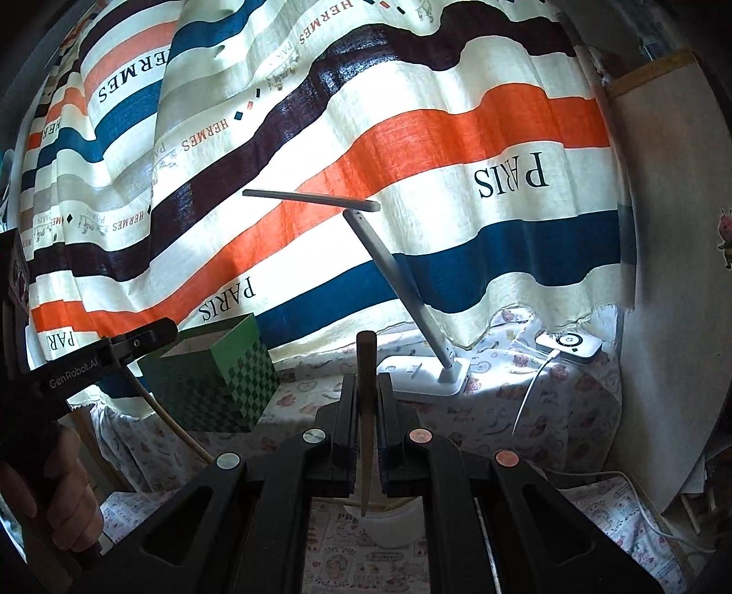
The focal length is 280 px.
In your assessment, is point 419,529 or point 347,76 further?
point 419,529

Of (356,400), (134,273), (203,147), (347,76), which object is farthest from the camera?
(134,273)

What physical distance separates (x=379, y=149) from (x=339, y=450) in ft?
0.874

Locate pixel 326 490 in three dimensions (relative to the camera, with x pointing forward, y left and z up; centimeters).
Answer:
(6.8, 1.1, -5.2)

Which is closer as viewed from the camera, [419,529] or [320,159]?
[419,529]

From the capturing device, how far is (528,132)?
0.190m

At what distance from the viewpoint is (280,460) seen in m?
0.067

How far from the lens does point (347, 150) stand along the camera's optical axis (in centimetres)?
29.7

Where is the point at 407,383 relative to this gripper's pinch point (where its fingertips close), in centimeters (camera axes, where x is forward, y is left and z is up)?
(21.1, -5.1, -5.7)

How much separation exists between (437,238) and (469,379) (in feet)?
0.638

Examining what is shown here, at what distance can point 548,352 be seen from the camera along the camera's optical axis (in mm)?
326

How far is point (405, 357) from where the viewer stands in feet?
1.329

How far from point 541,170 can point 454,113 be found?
12.8 cm

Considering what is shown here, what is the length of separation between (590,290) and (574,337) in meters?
0.114

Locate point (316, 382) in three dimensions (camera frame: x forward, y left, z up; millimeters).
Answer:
(436, 79, -120)

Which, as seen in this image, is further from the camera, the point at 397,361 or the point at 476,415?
the point at 397,361

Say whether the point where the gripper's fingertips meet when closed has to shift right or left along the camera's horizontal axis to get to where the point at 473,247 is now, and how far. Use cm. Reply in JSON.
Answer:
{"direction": "right", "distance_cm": 10.9}

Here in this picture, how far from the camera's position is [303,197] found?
0.331 m

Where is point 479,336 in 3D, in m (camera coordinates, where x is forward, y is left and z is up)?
(0.292, -0.125, -0.031)

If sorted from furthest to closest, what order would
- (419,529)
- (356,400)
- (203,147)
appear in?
1. (203,147)
2. (419,529)
3. (356,400)

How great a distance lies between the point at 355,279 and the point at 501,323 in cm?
24.5

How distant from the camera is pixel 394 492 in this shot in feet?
0.223

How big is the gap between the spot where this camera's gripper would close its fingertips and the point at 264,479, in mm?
72

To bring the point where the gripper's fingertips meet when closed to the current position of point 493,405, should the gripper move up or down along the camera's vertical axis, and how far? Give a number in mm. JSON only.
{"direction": "down", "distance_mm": 87}

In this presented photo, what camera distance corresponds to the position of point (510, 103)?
7.38 inches

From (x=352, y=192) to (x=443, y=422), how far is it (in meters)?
0.313

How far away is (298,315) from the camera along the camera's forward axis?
439 millimetres
